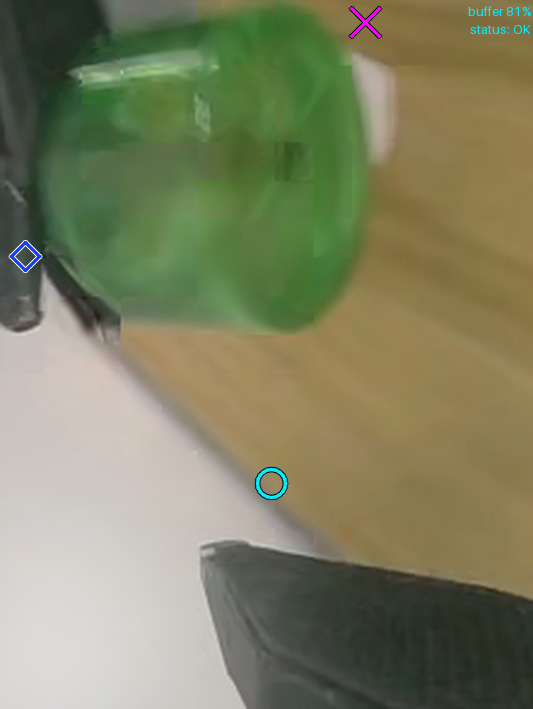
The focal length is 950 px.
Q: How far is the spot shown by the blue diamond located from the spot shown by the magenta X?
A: 330 millimetres
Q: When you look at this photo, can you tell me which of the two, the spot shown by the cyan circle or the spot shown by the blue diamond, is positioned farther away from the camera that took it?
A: the spot shown by the cyan circle
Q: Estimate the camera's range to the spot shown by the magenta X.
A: 416 millimetres
